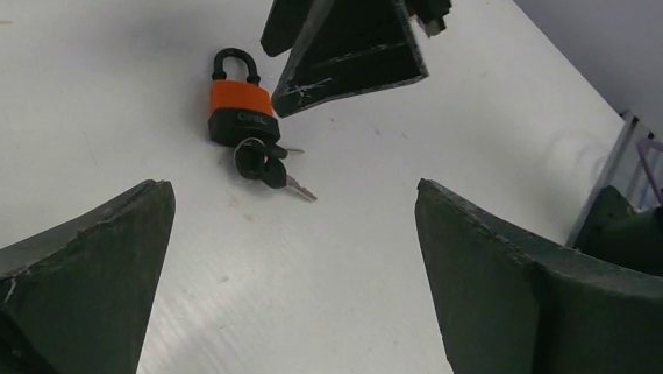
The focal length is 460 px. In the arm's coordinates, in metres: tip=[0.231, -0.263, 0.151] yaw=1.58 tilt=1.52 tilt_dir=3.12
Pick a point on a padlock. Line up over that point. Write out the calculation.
Padlock: pixel (240, 104)
Spot straight below the gripper: (183, 297)
Offset right in the picture ≈ 0.011 m
Offset up in the picture ≈ 0.119 m
Picture right, in the arm's axes = (cos(yaw), sin(yaw)) = (cos(1.58), sin(1.58)) = (-0.009, 1.000)
Picture up, in the arm's axes = (-sin(yaw), cos(yaw)) = (-1.000, -0.009)
Move = offset right * picture right + offset up * picture up = 0.011 * (-0.009, 1.000) + 0.119 * (-1.000, -0.009) = (-0.119, 0.010) m
Target = tip + move = (0.231, -0.263) + (-0.119, 0.010) = (0.112, -0.253) m
Length of the move = sqrt((-0.119)^2 + 0.010^2) = 0.119 m
Lined up to begin with (within 0.02 m)? 0.119 >= 0.02, so no
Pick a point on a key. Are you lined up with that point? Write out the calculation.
Key: pixel (273, 177)
Spot straight below the gripper: (183, 297)
Offset right in the picture ≈ 0.041 m
Offset up in the picture ≈ 0.075 m
Picture right, in the arm's axes = (cos(yaw), sin(yaw)) = (cos(1.58), sin(1.58)) = (-0.009, 1.000)
Picture up, in the arm's axes = (-sin(yaw), cos(yaw)) = (-1.000, -0.009)
Move = offset right * picture right + offset up * picture up = 0.041 * (-0.009, 1.000) + 0.075 * (-1.000, -0.009) = (-0.075, 0.040) m
Target = tip + move = (0.231, -0.263) + (-0.075, 0.040) = (0.156, -0.223) m
Length of the move = sqrt((-0.075)^2 + 0.040^2) = 0.085 m
Lined up (within 0.02 m)? 0.085 >= 0.02, so no
